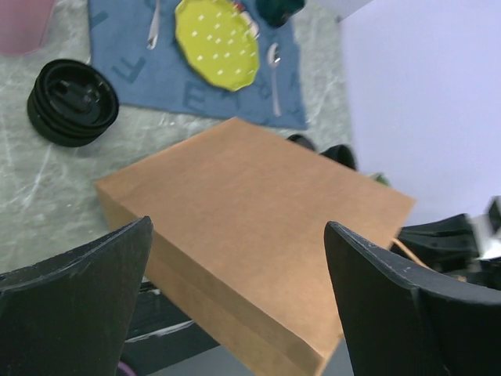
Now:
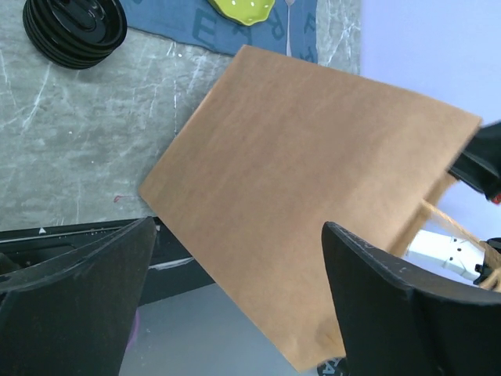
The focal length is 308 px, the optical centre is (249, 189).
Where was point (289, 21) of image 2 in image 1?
[274, 82]
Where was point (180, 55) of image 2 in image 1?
[172, 123]
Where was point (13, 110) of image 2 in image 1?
[15, 189]
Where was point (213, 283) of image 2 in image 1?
[214, 346]
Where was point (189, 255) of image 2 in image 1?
[189, 319]
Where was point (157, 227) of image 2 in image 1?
[157, 291]
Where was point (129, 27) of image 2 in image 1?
[123, 105]
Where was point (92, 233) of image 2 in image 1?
hidden
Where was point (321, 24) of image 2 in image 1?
[305, 81]
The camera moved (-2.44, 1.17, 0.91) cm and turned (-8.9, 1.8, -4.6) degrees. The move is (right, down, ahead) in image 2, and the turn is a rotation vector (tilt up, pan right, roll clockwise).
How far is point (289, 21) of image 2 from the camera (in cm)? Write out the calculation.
Match in image 1: (274, 82)
Lens distortion: small
Without the rotation = (274, 82) rotated by (8.9, -1.8, 4.6) degrees = (277, 27)
Parallax in x = 277 - 289 = -12 px
Pixels from centre = 277 - 249 = 28 px
Depth = (focal length × move right - pixels from centre × move ahead) / parallax = (308 × (-2.44) - 28 × 0.91) / (-12) = (-751.52 - 25.48) / (-12) = -777 / (-12) = 64.8 cm
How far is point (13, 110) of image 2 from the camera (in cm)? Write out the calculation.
Match in image 1: (15, 189)
Lens distortion: small
Without the rotation = (15, 189) rotated by (8.9, -1.8, 4.6) degrees = (-2, 120)
Parallax in x = -2 - 13 = -15 px
Pixels from centre = -2 - 249 = -251 px
Depth = (focal length × move right - pixels from centre × move ahead) / parallax = (308 × (-2.44) - (-251) × 0.91) / (-15) = (-751.52 - (-228.41)) / (-15) = -523.11 / (-15) = 34.9 cm
